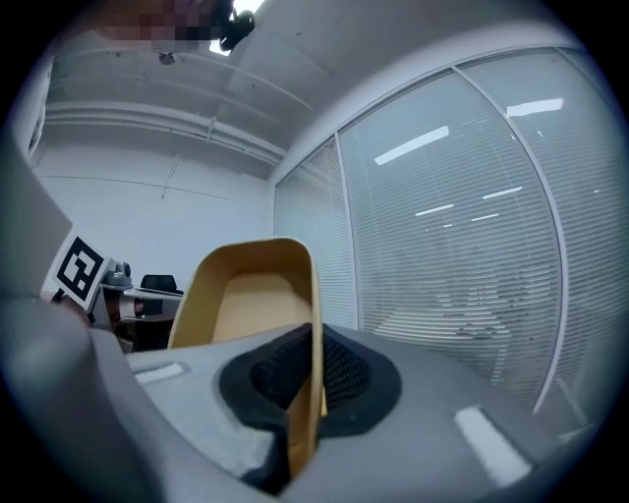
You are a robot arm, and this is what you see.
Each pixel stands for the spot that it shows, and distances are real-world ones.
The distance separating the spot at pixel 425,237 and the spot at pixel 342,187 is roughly 69 cm.
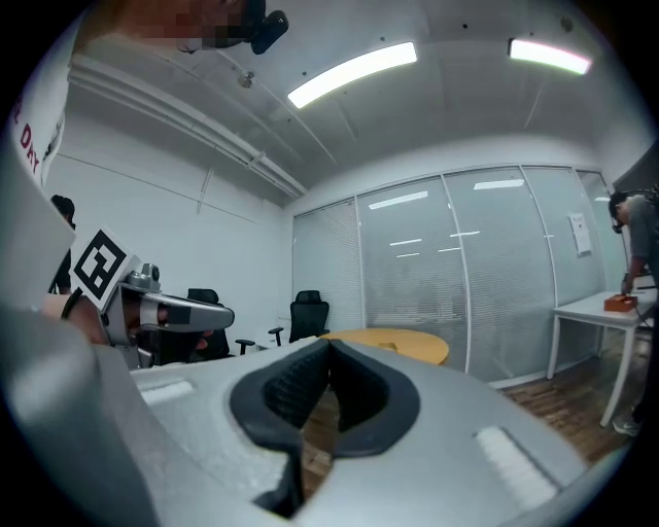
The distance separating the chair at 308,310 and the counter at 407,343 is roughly 128 cm.
